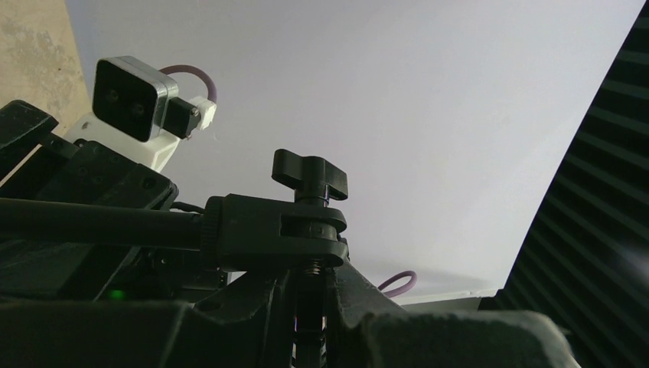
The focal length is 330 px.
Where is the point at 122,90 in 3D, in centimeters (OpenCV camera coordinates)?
(-12.6, -5.8, 19.8)

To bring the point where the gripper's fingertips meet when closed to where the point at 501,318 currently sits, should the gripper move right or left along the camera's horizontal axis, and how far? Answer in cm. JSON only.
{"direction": "right", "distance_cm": 2.6}

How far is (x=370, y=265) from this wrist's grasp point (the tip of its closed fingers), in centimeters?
66.7

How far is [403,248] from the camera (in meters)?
0.778

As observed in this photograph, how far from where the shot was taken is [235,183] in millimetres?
609

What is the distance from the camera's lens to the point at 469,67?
59.2cm

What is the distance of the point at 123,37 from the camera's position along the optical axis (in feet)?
1.575

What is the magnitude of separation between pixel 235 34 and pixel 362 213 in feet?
1.361

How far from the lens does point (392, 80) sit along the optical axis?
0.574m

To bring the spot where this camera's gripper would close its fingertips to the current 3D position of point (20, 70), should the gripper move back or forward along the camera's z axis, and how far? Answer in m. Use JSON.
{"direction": "forward", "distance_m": 0.220}

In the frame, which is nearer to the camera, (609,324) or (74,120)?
(74,120)

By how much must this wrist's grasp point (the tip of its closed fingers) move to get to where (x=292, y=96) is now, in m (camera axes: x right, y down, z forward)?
(-0.054, -0.175, 0.404)

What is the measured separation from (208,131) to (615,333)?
2.334m

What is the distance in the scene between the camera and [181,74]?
513 mm

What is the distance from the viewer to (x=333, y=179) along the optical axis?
0.117 metres

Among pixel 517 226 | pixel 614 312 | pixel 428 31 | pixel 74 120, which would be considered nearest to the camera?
pixel 74 120

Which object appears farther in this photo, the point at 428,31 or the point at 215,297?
the point at 428,31

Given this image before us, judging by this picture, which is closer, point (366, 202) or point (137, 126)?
point (137, 126)

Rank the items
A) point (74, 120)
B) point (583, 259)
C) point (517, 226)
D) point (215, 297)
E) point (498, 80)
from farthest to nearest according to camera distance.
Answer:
point (583, 259) > point (517, 226) > point (498, 80) > point (74, 120) > point (215, 297)

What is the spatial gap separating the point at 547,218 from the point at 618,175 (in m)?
0.508

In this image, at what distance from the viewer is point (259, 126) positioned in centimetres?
56.6

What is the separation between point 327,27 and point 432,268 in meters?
0.615

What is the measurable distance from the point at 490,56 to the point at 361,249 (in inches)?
18.40

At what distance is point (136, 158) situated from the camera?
20.8cm

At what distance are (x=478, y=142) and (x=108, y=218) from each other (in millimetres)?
703

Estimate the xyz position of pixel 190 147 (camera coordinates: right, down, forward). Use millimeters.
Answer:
(-240, -68, 566)

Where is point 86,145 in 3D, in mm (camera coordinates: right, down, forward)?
(-143, -24, 191)
